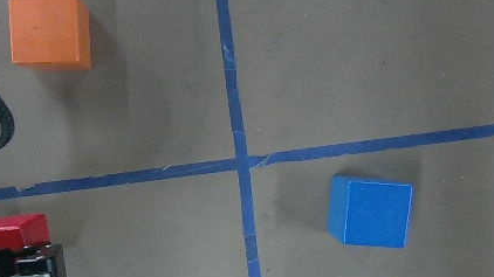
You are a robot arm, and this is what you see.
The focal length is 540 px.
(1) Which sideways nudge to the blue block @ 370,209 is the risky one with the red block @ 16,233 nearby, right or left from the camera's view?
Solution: Left.
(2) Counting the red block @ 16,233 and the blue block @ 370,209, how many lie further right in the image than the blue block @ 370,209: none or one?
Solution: None.
